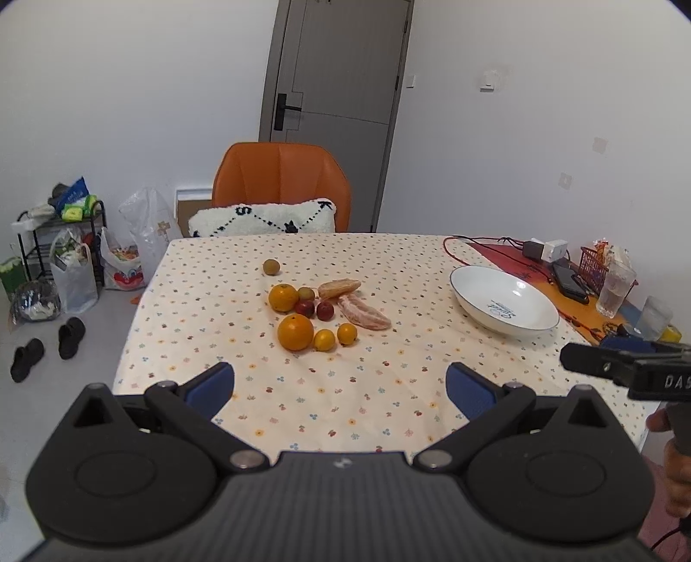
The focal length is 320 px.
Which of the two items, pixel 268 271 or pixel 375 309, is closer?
pixel 375 309

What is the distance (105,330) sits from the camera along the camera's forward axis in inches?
51.55

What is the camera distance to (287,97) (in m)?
1.665

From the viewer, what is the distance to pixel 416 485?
0.168 feet

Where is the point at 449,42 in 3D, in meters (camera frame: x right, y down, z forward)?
(0.598, -1.372, 1.322)

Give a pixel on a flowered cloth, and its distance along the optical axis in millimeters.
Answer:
(346, 389), 321 millimeters

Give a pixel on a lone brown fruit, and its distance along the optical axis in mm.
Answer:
[271, 267], 510 mm

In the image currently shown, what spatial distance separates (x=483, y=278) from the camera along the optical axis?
567mm

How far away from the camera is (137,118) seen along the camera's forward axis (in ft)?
4.609

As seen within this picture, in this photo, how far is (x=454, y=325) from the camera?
1.511 ft

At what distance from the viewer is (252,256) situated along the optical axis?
22.36 inches

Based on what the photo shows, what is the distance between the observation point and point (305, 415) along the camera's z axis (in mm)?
285

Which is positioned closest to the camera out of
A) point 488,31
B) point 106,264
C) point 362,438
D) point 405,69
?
point 362,438

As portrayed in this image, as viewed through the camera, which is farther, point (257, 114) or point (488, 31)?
point (257, 114)

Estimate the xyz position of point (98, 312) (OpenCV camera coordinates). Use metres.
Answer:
(-1.353, 0.131, 1.410)

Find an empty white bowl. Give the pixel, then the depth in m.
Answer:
(504, 301), 0.536 m

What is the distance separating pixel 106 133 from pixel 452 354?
2081 mm

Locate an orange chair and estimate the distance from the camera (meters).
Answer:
[282,190], 1.073 meters

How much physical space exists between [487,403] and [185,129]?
2010 millimetres

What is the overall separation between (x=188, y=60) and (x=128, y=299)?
143.1 centimetres

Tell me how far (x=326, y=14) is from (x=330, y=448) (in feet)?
7.127
